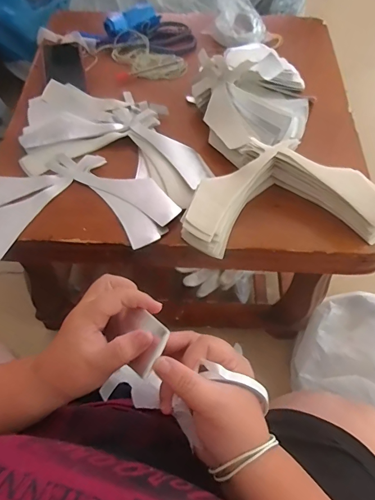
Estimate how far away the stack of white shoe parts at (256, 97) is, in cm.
66.5
